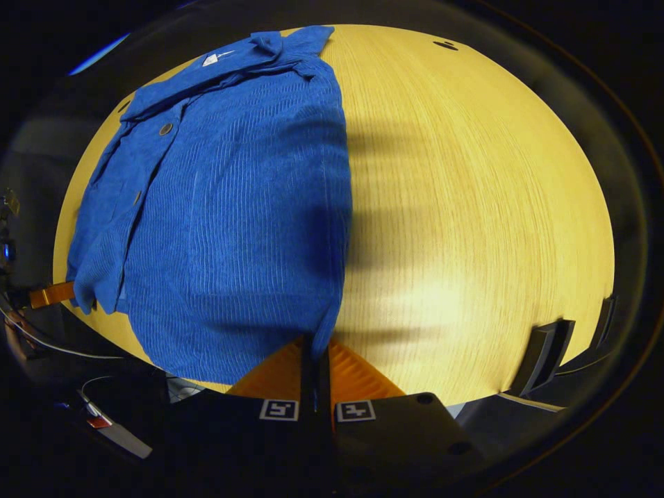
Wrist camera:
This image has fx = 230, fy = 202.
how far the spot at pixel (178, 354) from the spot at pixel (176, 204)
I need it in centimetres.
14.4 centimetres
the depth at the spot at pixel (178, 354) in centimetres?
12.9 centimetres
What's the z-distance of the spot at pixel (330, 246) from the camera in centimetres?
13.4 centimetres
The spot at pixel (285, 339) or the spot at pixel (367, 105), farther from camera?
The spot at pixel (367, 105)
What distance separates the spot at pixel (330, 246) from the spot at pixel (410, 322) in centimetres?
7.7 centimetres
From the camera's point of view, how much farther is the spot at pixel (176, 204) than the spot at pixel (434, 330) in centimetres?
2.2 centimetres
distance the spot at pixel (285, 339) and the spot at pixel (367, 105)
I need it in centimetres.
23.1 centimetres
